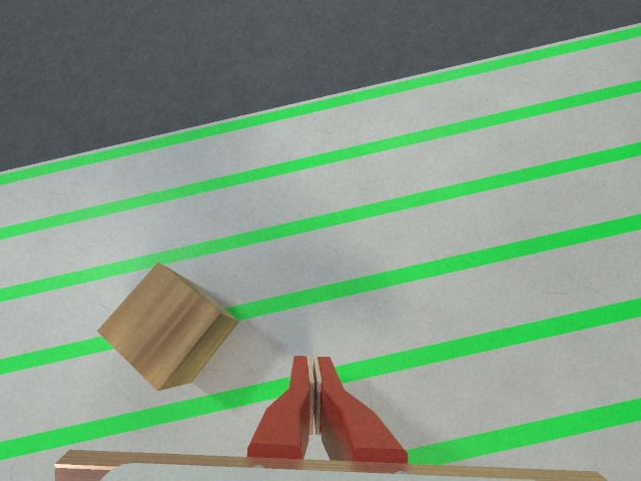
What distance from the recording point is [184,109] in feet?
3.911

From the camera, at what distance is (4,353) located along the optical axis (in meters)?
0.165

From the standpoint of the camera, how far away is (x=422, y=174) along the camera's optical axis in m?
0.211

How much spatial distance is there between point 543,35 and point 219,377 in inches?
66.85

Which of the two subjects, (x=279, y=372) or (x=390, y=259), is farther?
(x=390, y=259)

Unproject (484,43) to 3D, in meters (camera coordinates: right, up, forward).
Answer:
(0.618, 0.760, 1.315)

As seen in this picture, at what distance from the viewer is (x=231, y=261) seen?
188 mm

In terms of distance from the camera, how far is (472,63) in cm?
24.2

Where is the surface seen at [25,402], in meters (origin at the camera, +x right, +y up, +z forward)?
(-0.163, -0.089, 0.158)

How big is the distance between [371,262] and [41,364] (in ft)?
0.650

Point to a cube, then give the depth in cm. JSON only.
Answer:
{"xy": [167, 329], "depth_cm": 13.5}

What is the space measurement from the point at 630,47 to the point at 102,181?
37.6 centimetres

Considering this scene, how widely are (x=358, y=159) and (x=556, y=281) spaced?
0.130m

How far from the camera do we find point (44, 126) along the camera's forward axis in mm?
1155

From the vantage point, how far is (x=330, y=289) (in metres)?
0.185

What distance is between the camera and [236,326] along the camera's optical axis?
17.6cm
